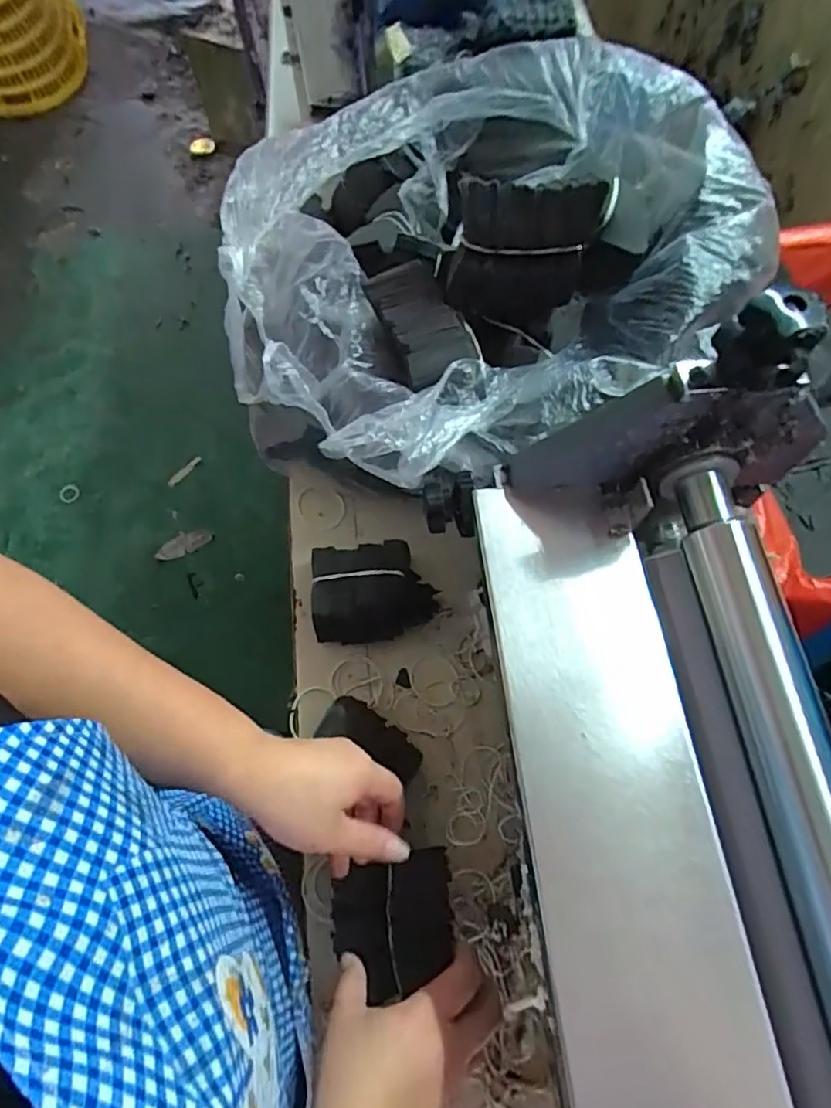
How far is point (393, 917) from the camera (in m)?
0.405
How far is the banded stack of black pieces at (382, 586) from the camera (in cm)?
54.3
